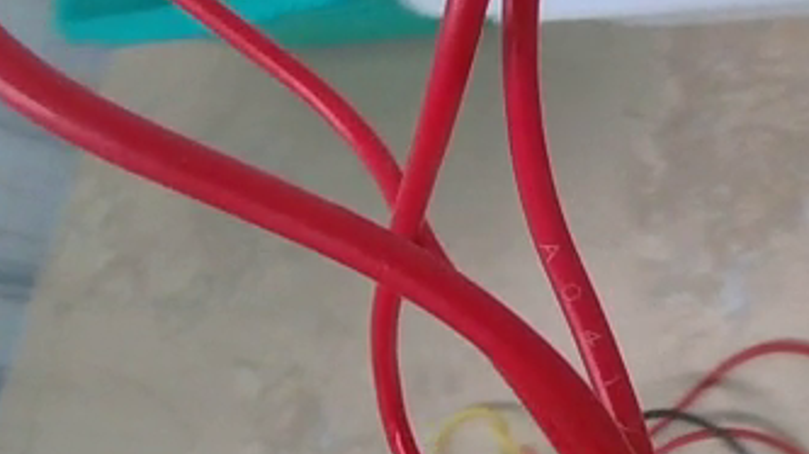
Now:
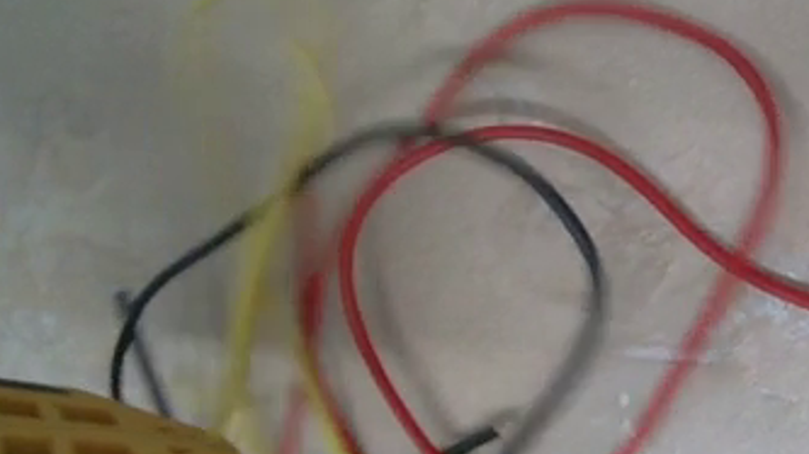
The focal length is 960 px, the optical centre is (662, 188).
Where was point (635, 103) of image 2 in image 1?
out of view
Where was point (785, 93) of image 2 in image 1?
out of view
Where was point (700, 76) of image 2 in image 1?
out of view
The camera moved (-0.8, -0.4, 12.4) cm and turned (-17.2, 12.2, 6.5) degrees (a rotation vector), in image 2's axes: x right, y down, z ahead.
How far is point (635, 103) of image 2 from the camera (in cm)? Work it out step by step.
Match in image 1: out of view, so can't triangulate
Estimated depth: about 20.9 cm
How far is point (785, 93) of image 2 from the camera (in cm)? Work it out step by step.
Match in image 1: out of view, so can't triangulate
Estimated depth: about 19.7 cm
